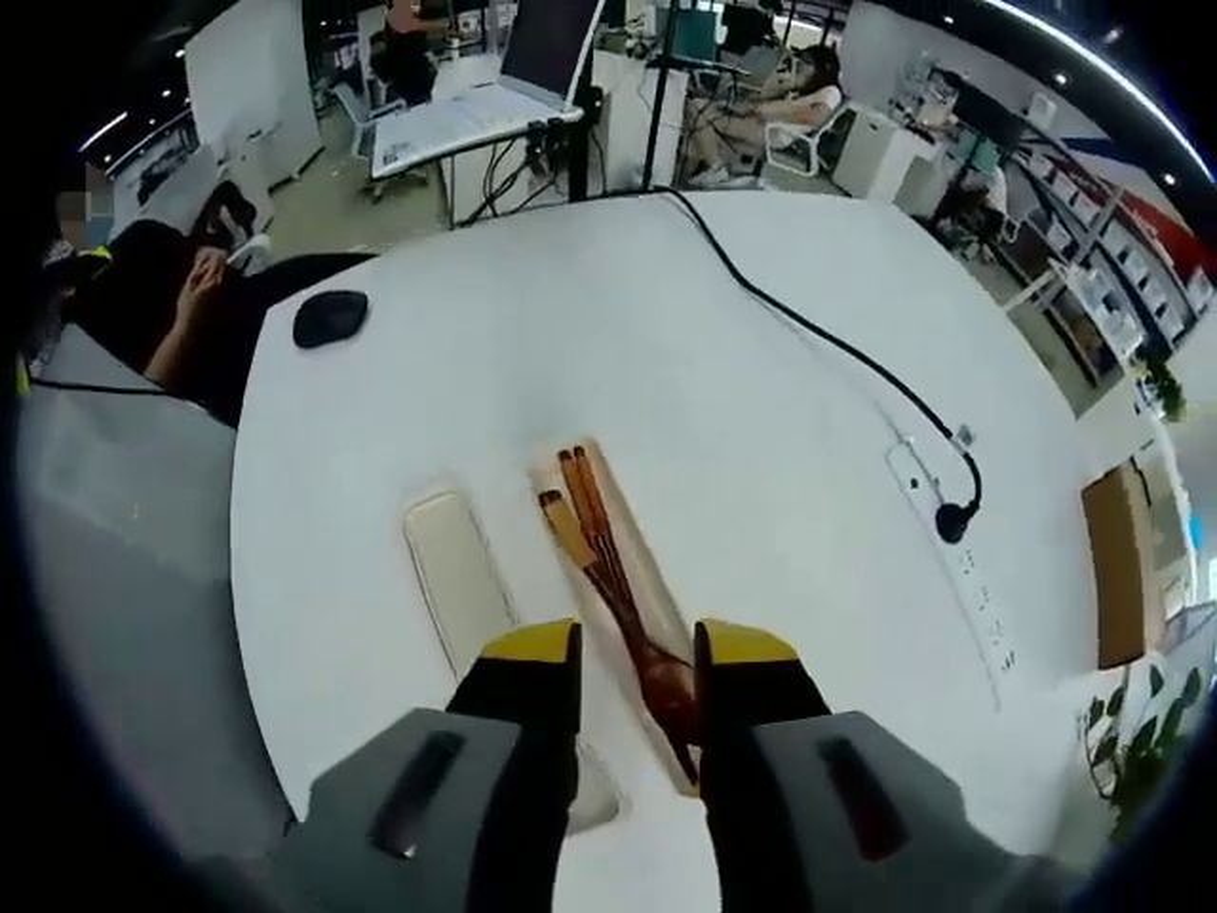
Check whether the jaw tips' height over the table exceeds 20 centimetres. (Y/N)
N
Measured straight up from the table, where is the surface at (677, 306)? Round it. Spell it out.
zero centimetres
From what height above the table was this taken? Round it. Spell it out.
twenty-five centimetres
